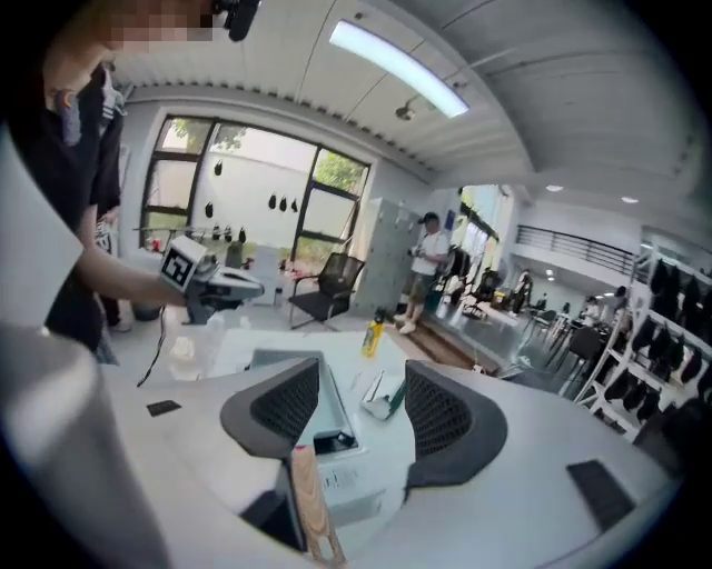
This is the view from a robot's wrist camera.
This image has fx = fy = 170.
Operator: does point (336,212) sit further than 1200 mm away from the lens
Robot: Yes.
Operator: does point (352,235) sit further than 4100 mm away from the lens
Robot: No.
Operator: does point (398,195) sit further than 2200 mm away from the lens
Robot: Yes.
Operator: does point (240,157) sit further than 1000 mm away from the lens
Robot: Yes.
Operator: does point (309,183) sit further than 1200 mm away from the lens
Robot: Yes.
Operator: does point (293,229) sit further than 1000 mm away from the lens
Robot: Yes.
